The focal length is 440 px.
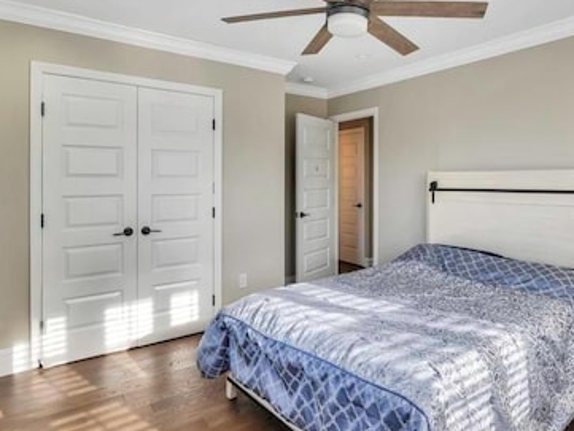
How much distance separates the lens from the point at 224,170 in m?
4.07

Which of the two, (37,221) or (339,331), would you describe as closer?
(339,331)

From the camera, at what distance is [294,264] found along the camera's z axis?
17.1ft

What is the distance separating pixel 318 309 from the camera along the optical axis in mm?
2492

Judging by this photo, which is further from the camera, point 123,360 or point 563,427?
point 123,360

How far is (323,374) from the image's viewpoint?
6.52 feet

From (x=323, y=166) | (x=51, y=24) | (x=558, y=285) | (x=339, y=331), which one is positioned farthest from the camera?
(x=323, y=166)

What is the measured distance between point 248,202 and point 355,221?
2.40 metres

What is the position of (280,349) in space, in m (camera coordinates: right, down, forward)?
(-0.02, 0.66, 2.26)

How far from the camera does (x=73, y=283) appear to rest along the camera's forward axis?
349cm

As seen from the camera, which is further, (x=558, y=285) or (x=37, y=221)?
(x=37, y=221)

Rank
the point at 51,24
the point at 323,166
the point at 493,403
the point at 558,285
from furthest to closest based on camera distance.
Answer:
the point at 323,166 → the point at 51,24 → the point at 558,285 → the point at 493,403

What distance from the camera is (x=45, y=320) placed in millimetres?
3414

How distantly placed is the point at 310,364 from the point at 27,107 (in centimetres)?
265

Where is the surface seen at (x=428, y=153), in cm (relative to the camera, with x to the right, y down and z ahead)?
(139, -61, 410)

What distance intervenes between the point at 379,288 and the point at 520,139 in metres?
1.70

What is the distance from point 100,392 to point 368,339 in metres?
1.92

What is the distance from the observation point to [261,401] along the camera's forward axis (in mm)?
2477

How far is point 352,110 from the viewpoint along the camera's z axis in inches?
196

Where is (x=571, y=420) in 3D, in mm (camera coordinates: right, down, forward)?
(1543, 1099, 2320)

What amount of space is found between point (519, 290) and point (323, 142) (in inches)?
112

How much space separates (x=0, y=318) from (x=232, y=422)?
6.04 feet

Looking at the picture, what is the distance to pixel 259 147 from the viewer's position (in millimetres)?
4260
